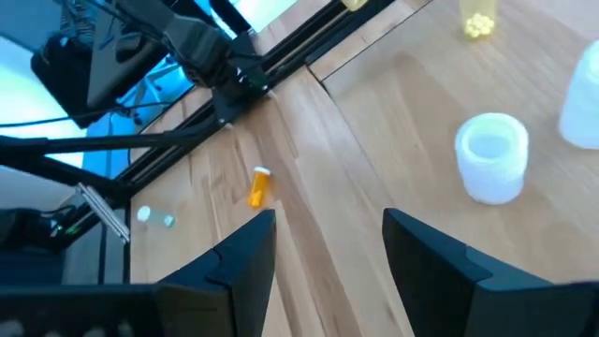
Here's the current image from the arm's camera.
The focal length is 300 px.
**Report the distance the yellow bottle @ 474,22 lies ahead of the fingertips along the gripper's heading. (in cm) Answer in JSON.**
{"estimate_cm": 16.2}

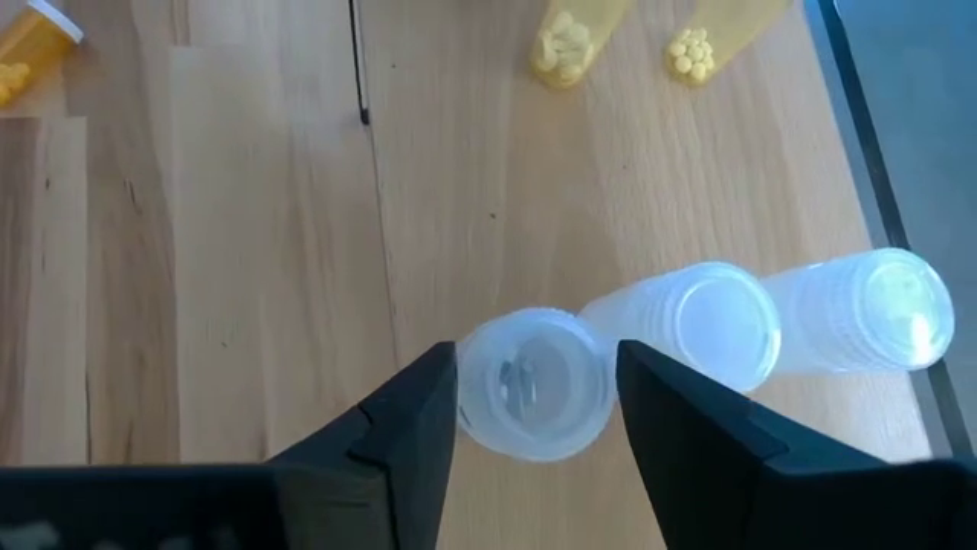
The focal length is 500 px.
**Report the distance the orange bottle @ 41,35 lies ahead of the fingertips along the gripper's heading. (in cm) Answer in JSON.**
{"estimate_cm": 21.0}

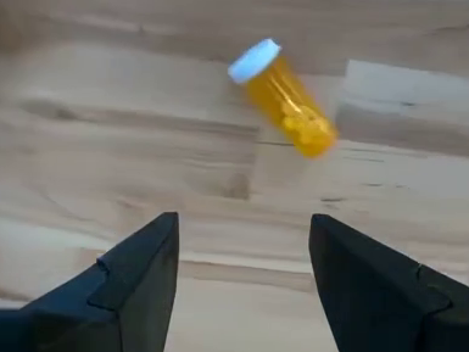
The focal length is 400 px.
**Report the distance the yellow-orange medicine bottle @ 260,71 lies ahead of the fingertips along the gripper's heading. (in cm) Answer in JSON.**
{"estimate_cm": 10.5}

